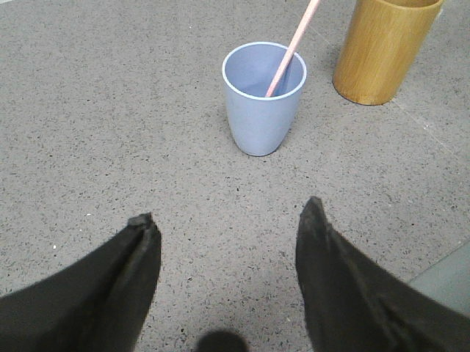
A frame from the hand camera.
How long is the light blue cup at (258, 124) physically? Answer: Approximately 12 centimeters.
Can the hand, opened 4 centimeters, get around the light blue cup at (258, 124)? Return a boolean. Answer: False
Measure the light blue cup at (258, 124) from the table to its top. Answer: Approximately 11 centimeters.
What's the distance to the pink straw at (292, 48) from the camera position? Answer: Approximately 34 centimeters.
